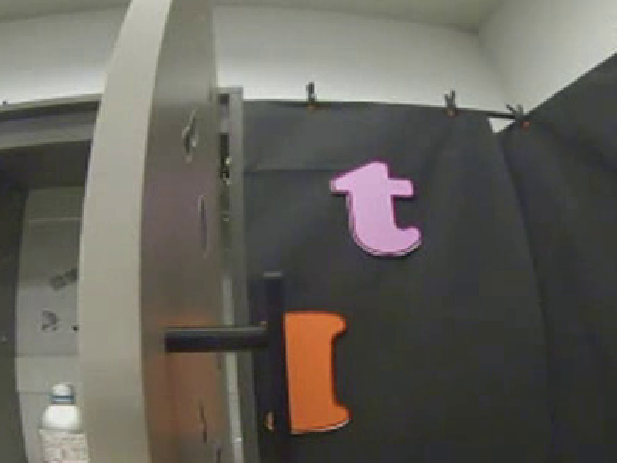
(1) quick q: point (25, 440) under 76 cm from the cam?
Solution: yep
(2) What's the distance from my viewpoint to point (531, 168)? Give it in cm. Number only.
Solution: 110.0
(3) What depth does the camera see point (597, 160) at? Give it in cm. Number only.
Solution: 89.5
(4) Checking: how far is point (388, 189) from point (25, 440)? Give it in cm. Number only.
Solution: 87.1
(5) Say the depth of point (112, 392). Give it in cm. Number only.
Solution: 9.2
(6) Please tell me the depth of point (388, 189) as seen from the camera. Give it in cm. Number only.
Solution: 104.6
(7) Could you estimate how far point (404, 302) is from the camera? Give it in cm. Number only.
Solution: 95.3
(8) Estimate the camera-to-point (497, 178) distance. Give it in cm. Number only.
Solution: 109.7
